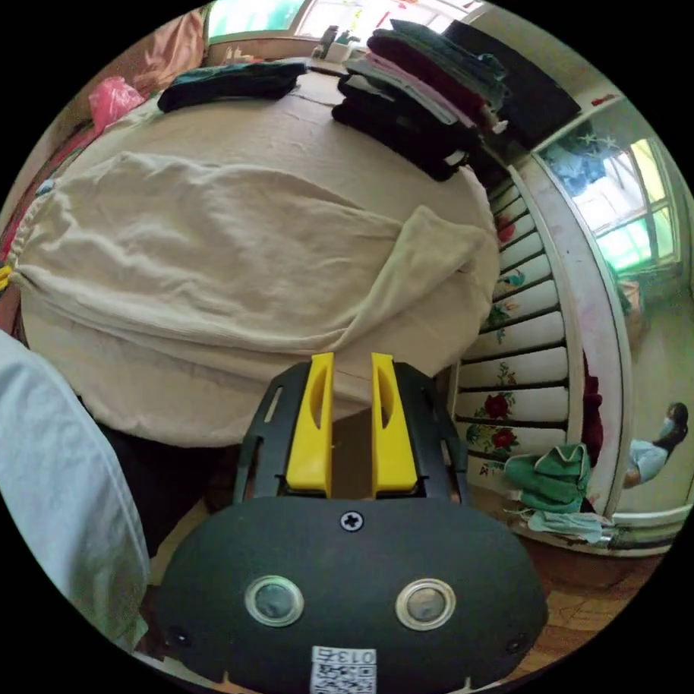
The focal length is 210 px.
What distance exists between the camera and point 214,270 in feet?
0.720

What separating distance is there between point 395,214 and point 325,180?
13.8cm

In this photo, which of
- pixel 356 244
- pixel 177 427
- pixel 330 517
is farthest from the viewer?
pixel 356 244

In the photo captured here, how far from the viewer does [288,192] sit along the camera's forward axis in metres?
0.270

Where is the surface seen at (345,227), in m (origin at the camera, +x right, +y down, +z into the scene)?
(-0.002, -0.179, 0.291)

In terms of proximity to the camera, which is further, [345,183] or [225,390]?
[345,183]

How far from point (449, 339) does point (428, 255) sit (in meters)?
0.145

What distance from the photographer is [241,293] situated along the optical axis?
0.227 m

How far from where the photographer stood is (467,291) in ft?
1.169

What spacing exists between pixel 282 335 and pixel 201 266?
13.6cm

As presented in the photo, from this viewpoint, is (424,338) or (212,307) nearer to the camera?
(212,307)

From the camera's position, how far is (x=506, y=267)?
0.822 metres

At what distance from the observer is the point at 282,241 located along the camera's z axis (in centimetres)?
25.4

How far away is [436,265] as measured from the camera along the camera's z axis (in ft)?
1.066

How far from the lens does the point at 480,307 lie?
1.206 feet

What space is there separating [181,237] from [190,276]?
0.066 m

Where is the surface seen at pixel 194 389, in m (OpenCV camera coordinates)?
(-0.177, 0.047, 0.205)

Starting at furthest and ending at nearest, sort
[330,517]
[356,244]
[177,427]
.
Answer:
1. [356,244]
2. [177,427]
3. [330,517]

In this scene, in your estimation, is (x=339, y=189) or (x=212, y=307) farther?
(x=339, y=189)

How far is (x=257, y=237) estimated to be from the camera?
243mm

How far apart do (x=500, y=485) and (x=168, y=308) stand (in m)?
1.033

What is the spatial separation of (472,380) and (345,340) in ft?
2.900

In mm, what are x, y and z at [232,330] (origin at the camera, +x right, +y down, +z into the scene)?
(-125, -19, 213)
